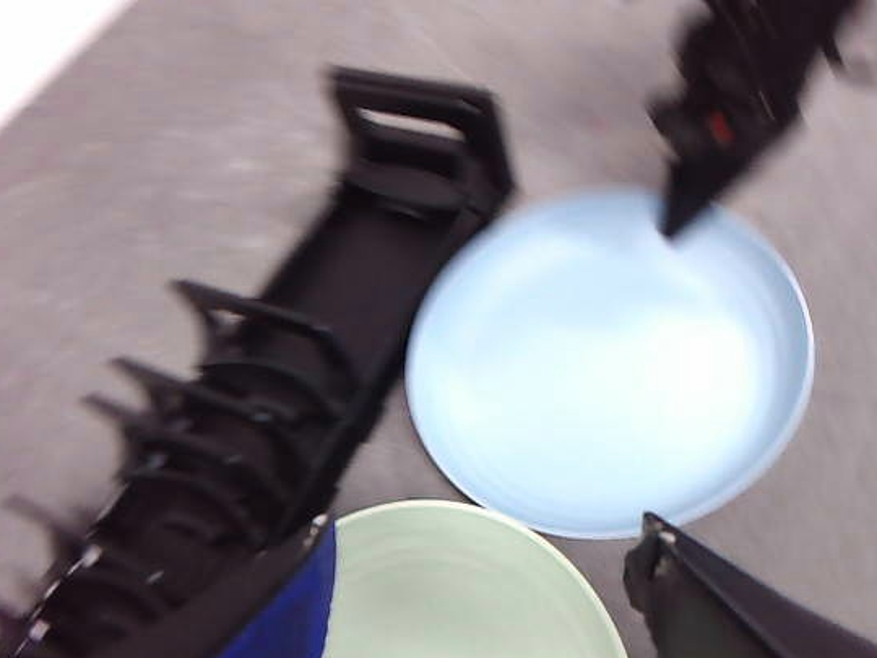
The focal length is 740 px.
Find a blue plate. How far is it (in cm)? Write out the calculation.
Position in the image: (608, 372)
Endpoints: (414, 414), (805, 313)
Size in pixels = sqrt((805 - 414)**2 + (414 - 313)**2) = 404 px
Real size ~ 21.1 cm
Depth = focal length * real size / size in pixels = 740 * 21.1 / 404 = 38.6 cm
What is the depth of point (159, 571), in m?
0.382
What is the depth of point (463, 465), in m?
0.384
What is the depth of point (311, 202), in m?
0.518
